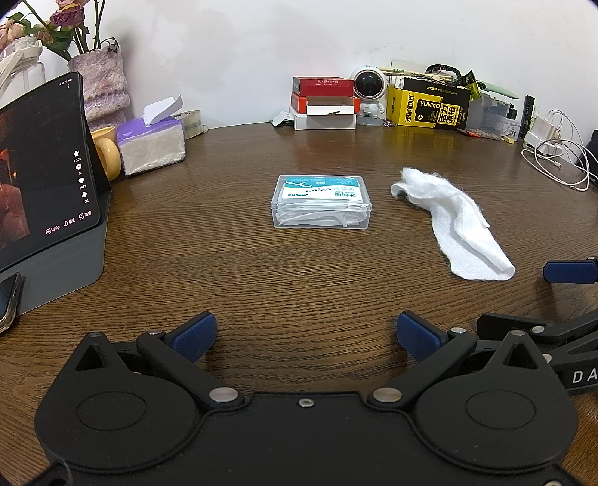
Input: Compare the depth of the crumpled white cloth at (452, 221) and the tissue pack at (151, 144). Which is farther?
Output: The tissue pack
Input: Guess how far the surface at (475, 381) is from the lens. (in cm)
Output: 5.6 centimeters
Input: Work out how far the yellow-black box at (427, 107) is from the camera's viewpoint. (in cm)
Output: 51.7 centimeters
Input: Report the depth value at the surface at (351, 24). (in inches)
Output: 17.9 inches
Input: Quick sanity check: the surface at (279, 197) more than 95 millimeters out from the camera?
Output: Yep
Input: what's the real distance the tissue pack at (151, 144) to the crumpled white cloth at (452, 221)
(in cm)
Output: 38.8 centimeters
